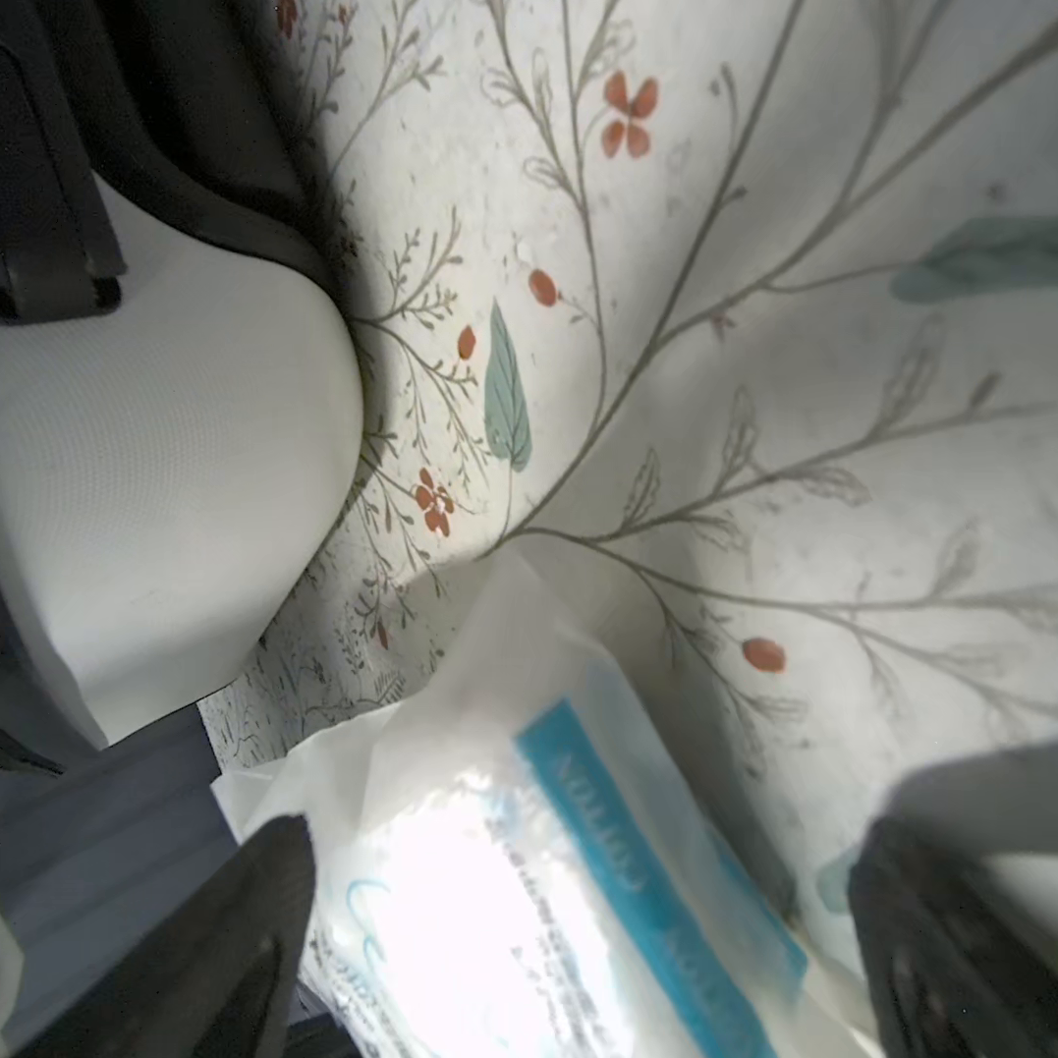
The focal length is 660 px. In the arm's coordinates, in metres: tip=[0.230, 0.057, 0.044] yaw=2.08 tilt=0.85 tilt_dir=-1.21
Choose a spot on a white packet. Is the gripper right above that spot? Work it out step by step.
White packet: pixel (549, 932)
Spot straight below the gripper: (607, 832)
Error right in the image: about -0.005 m
Error up in the image: about -0.018 m
Image right, in the arm's axes = (cos(yaw), sin(yaw)) = (cos(2.08), sin(2.08)) = (-0.487, 0.873)
Image up, in the arm's axes = (-sin(yaw), cos(yaw)) = (-0.873, -0.487)
Move = error right * image right + error up * image up = -0.005 * (-0.487, 0.873) + (-0.018) * (-0.873, -0.487) = (0.018, 0.004) m
New position = tip + move = (0.230, 0.057) + (0.018, 0.004) = (0.248, 0.061) m
Distance to move = sqrt(0.018^2 + 0.004^2) = 0.018 m
Lined up (within 0.02 m)? 0.018 < 0.02, so yes
